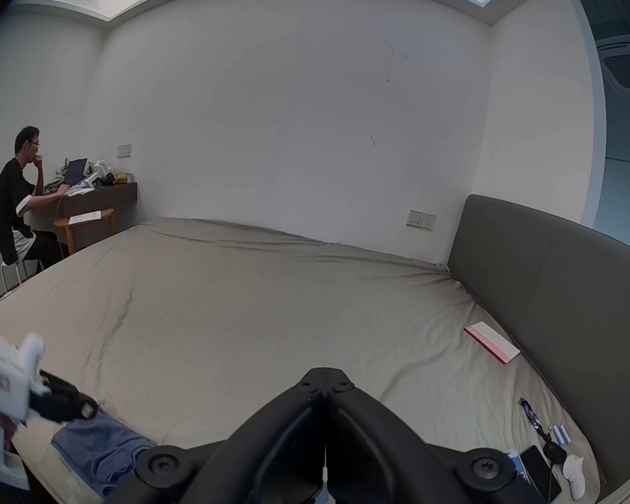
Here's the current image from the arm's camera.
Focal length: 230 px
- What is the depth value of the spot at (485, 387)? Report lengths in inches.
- Estimated at 18 in.
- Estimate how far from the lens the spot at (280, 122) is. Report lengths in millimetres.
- Looks like 1237 mm.
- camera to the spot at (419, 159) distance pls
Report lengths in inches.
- The camera is 48 in from the spot at (419, 159).
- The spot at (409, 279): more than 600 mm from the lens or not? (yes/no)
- Yes
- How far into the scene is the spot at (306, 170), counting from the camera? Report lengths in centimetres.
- Depth: 131 cm.
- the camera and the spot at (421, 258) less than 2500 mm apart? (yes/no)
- Yes
